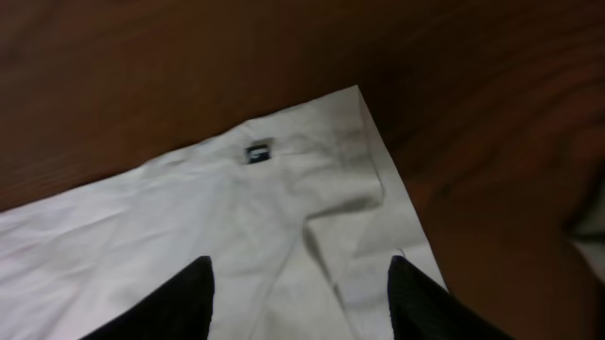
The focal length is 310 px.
* **estimated depth of the surface at (x=101, y=317):** 9 inches
* **the surface at (x=289, y=326) depth:** 8 inches
* **camera-to-surface at (x=166, y=263) distance:** 9 inches
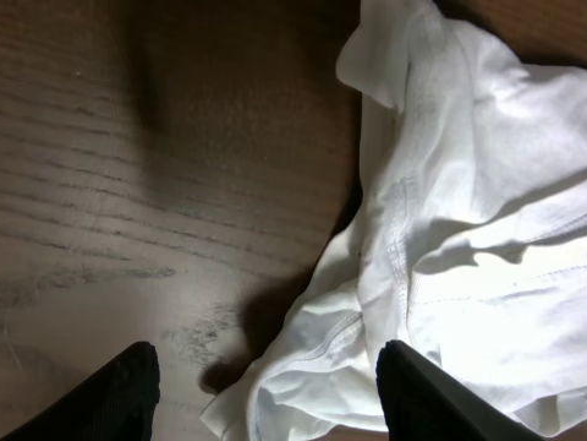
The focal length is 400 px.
* **estimated depth of the surface at (x=582, y=359):** 8 inches
* **the surface at (x=61, y=374) depth:** 6 inches
* **camera-to-surface at (x=368, y=408) distance:** 7 inches
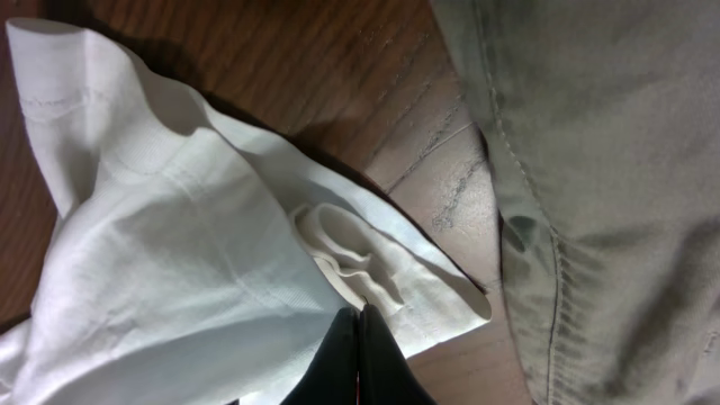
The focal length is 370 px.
* **estimated depth of the surface at (x=392, y=226):** 5 inches
* **the surface at (x=110, y=102) depth:** 4 inches
* **camera-to-surface at (x=321, y=325) distance:** 6 inches
